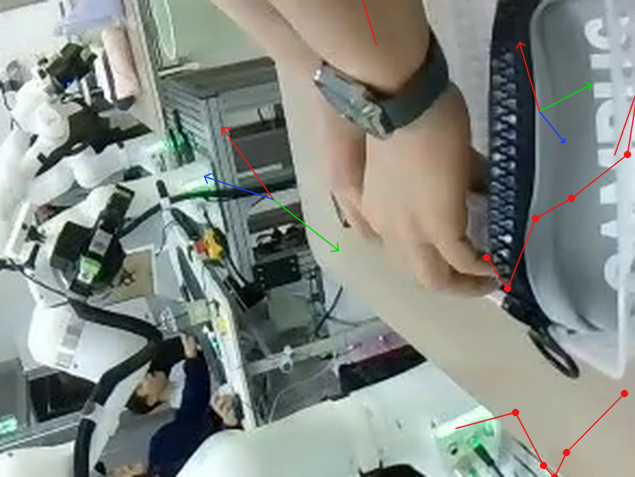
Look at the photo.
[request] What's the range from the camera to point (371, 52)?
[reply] 409 millimetres
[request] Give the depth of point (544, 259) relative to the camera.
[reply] 400 millimetres
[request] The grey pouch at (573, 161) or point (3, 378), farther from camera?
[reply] point (3, 378)
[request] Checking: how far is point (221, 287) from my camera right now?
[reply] 2462 millimetres
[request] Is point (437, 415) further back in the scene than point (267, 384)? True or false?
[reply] false
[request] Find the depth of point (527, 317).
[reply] 416 millimetres
